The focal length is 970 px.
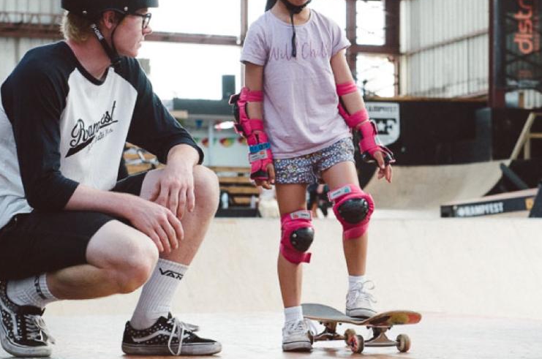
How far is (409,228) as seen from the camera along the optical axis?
6.30 m

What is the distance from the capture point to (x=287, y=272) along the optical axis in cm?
326

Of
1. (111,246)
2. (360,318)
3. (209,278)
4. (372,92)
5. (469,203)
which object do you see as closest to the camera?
(111,246)

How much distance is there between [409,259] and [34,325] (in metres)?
3.80

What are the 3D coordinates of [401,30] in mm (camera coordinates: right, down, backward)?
(3655, -4184, -27162)

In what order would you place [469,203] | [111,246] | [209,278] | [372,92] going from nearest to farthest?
[111,246] < [209,278] < [469,203] < [372,92]

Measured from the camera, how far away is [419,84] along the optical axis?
26606mm

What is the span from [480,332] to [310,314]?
0.68 m

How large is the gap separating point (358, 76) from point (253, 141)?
76.2 ft

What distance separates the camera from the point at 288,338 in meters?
3.00

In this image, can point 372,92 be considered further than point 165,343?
Yes

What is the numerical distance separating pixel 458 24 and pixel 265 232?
65.4ft

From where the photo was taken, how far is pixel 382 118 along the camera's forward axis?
20.4 m

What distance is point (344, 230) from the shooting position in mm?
3313

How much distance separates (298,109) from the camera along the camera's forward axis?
3.30m

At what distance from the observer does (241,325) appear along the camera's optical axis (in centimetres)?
391

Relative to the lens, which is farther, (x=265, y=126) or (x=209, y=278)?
(x=209, y=278)

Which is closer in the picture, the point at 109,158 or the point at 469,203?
the point at 109,158

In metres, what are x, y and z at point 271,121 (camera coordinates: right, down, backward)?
(0.00, -0.20, -3.33)

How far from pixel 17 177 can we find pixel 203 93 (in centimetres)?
2253

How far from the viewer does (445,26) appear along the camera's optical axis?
2543 cm

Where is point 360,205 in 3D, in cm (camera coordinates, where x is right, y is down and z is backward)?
(29, 9, -316)

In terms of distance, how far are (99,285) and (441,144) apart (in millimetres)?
19188
